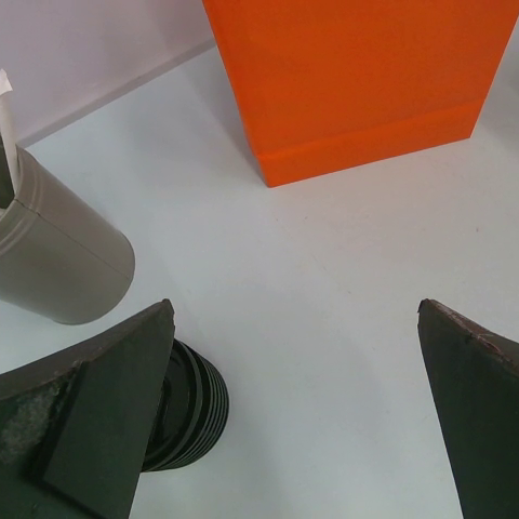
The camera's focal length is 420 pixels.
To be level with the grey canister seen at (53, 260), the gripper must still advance 0.116 m.
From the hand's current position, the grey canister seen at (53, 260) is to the left.
